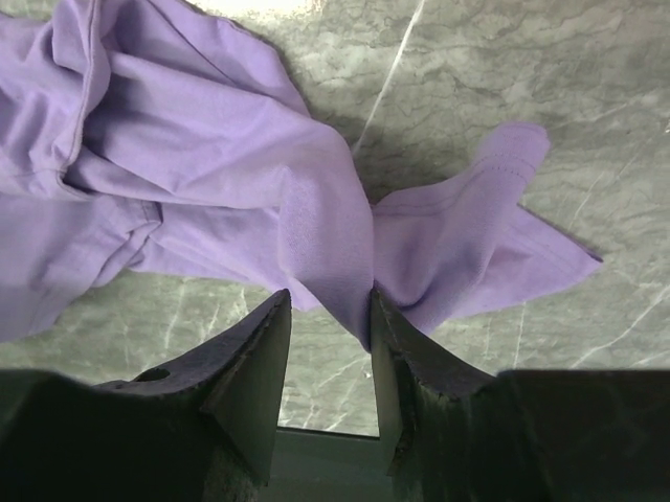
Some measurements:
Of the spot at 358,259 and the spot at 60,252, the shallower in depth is the spot at 358,259.
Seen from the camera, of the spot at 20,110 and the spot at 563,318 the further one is the spot at 563,318.
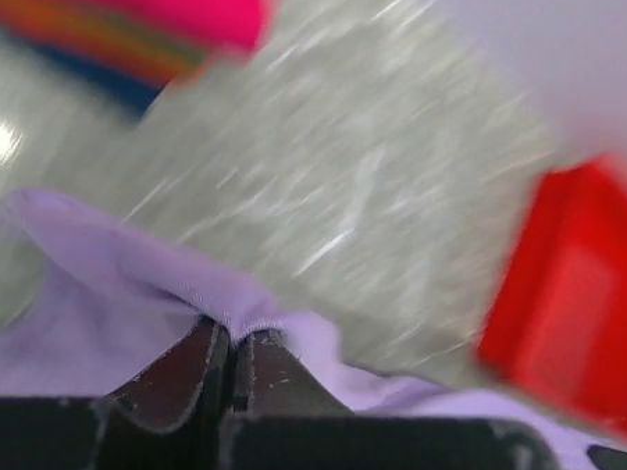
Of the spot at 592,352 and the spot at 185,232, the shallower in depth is the spot at 185,232.
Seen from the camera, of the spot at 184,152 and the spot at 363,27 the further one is the spot at 363,27.
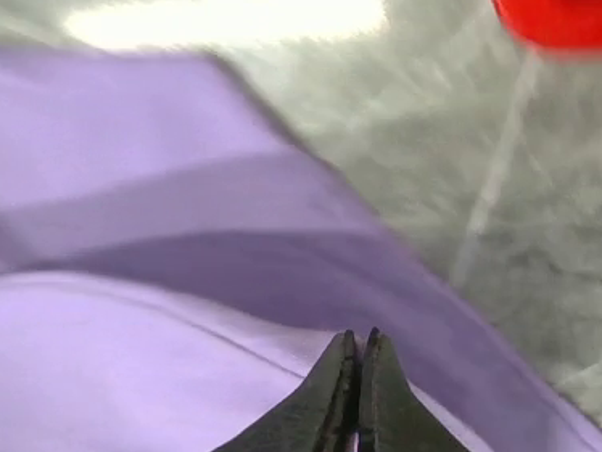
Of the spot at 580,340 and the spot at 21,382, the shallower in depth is the spot at 580,340.
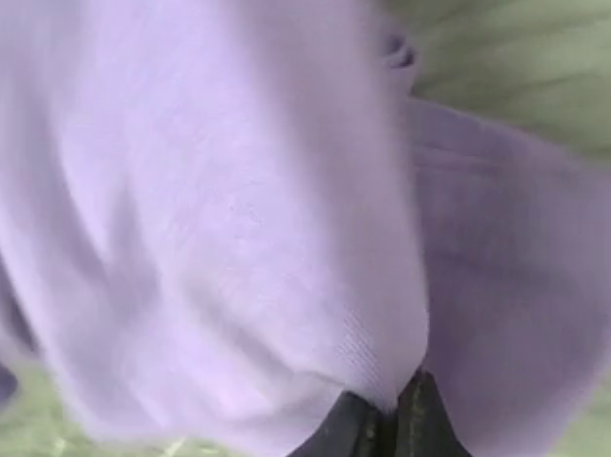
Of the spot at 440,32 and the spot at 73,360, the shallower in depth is the spot at 440,32.
